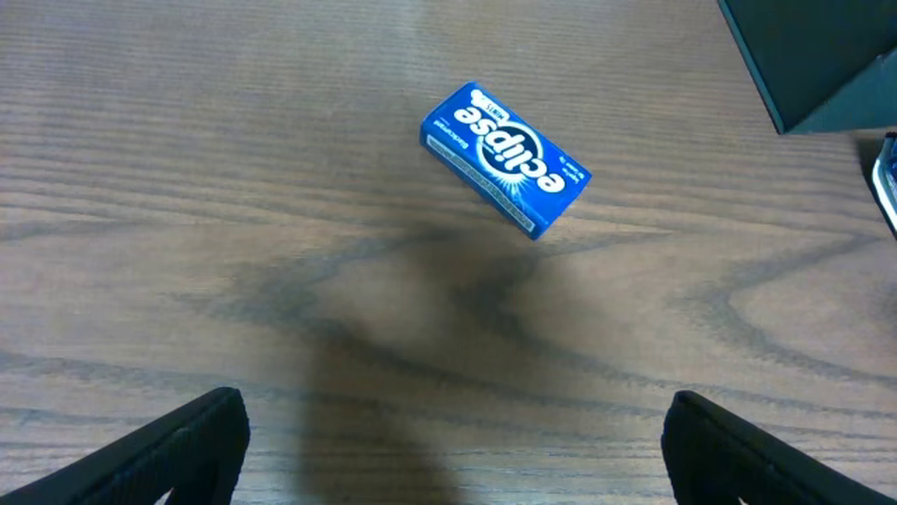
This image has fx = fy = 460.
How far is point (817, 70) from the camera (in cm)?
22.5
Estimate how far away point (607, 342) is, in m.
0.205
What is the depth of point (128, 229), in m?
0.208
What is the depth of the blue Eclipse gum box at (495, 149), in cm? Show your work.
Physical span ≈ 7.6 cm
Edges: (442, 104), (564, 209)
Span in the image = √((564 − 442)² + (209 − 104)²) = 161 px
Distance = focal length × physical span / span in the image = 460 × 7.6 / 161 = 21.7 cm
